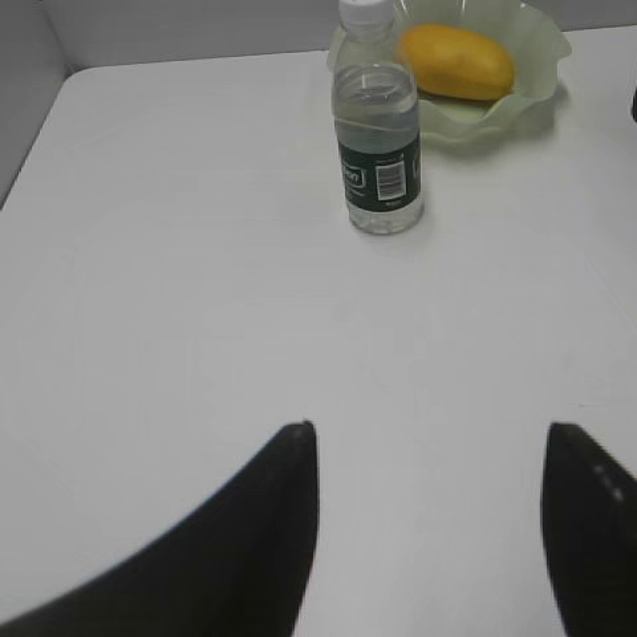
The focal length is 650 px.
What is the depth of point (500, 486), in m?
0.365
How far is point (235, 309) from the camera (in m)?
0.456
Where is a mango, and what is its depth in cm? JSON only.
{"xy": [457, 63], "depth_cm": 58.0}
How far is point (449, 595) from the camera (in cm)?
32.9
